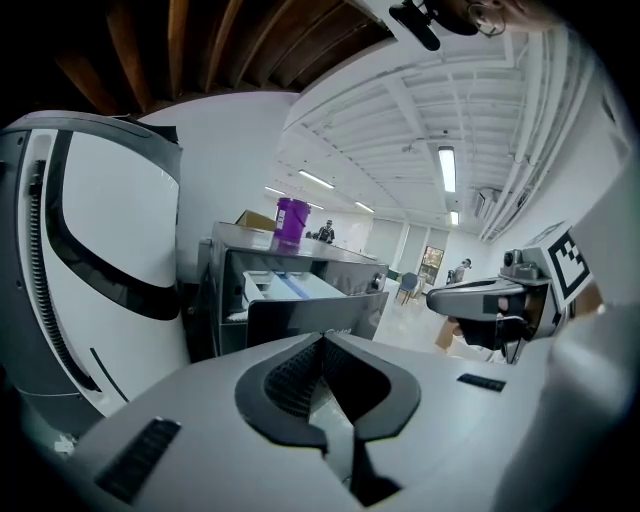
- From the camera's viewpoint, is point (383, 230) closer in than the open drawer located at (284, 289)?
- no
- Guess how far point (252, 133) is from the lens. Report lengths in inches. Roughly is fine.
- 48 in
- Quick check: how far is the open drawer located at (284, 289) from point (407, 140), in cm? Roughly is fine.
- 274 cm
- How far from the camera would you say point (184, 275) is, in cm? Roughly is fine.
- 126 cm
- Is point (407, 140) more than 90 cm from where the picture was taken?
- yes
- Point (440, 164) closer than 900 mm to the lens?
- no
